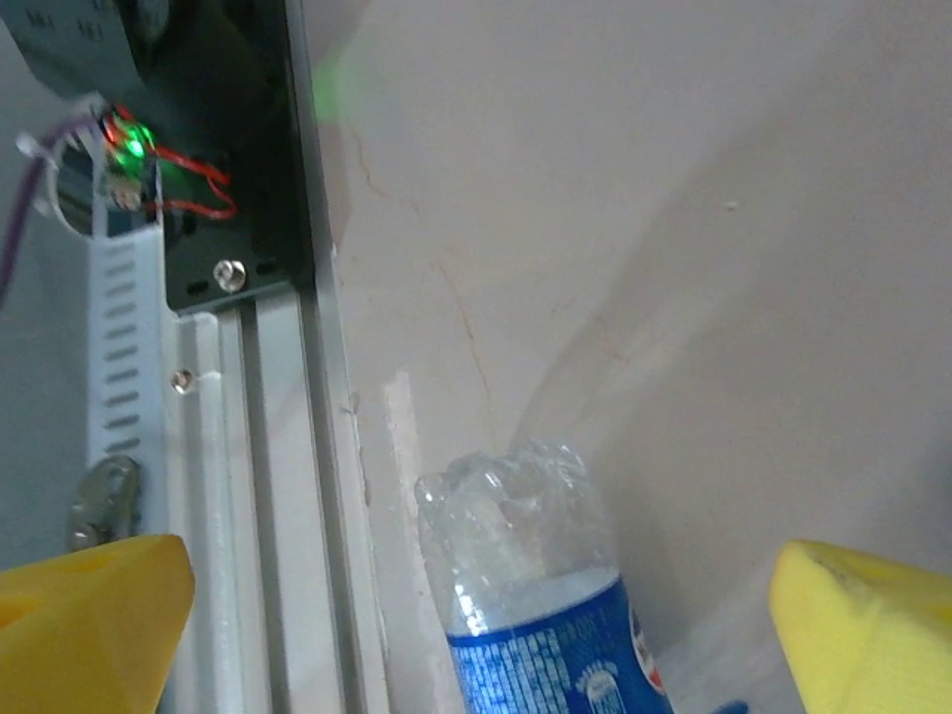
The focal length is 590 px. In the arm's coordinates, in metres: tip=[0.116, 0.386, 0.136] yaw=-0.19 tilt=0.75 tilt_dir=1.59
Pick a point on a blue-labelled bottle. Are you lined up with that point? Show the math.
Blue-labelled bottle: pixel (543, 640)
Going straight down, the gripper lands at: (532, 544)
Gap right in the image ~ 0.003 m
Gap up in the image ~ -0.023 m
Image right, in the arm's axes = (cos(yaw), sin(yaw)) = (cos(-0.19), sin(-0.19)) = (0.982, -0.189)
Image up, in the arm's axes = (-sin(yaw), cos(yaw)) = (0.189, 0.982)
Move = gap right * image right + gap up * image up = 0.003 * (0.982, -0.189) + (-0.023) * (0.189, 0.982) = (-0.001, -0.023) m
Target = tip + move = (0.116, 0.386) + (-0.001, -0.023) = (0.115, 0.363) m
Distance to move = sqrt((-0.001)**2 + (-0.023)**2) = 0.023 m
Lined up (within 0.02 m)? 0.023 >= 0.02, so no
